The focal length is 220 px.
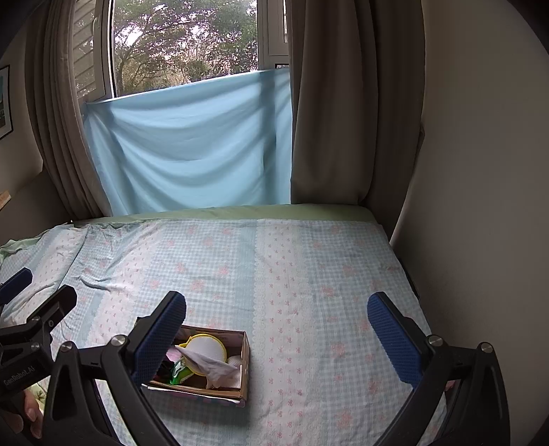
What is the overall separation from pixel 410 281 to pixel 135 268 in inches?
48.30

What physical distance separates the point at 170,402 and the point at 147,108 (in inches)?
50.16

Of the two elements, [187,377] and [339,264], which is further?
[339,264]

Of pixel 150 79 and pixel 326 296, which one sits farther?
pixel 150 79

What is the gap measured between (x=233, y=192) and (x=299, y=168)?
47.1 cm

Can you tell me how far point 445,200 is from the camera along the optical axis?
2.047 feet

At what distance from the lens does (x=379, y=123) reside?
775 millimetres

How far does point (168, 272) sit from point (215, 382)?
0.466 m

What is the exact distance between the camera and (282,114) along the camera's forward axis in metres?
0.981

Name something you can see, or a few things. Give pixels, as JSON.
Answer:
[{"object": "wall", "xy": [486, 203]}]

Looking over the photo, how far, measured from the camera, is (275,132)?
103.8 cm

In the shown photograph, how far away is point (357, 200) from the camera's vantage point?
3.305 ft

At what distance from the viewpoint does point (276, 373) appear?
460 millimetres

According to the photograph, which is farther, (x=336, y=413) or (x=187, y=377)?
(x=187, y=377)

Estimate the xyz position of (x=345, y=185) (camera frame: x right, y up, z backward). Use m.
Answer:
(0.324, 0.175, -0.946)

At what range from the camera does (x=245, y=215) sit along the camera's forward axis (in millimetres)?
975

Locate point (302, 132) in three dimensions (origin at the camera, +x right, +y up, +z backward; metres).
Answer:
(0.113, 0.370, -0.828)

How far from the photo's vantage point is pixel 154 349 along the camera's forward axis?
73mm
